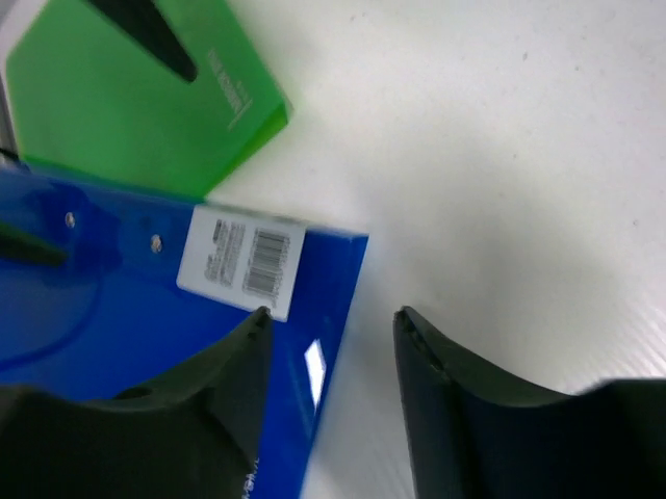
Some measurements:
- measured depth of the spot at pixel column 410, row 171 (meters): 0.180
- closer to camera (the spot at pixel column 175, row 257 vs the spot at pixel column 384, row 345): spot at pixel column 384, row 345
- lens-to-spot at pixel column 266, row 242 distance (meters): 0.184
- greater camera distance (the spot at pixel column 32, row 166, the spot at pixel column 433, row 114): spot at pixel column 32, row 166
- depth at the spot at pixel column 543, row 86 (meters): 0.160
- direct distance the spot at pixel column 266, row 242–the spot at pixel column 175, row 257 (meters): 0.061
